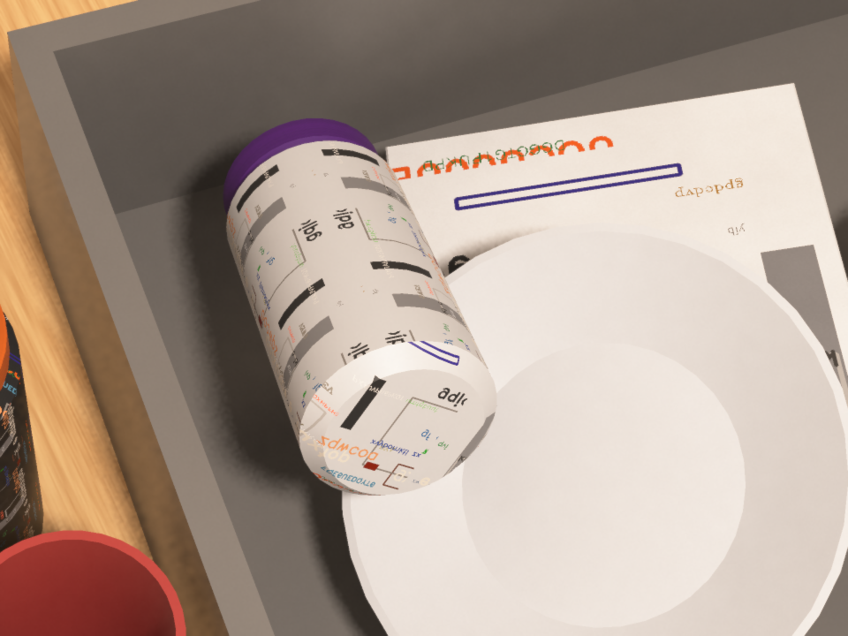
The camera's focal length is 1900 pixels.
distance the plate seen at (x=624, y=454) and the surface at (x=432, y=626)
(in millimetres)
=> 87
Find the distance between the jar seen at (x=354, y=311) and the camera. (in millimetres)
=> 578
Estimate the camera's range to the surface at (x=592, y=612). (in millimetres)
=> 637
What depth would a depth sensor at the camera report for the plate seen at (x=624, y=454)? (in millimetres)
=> 646
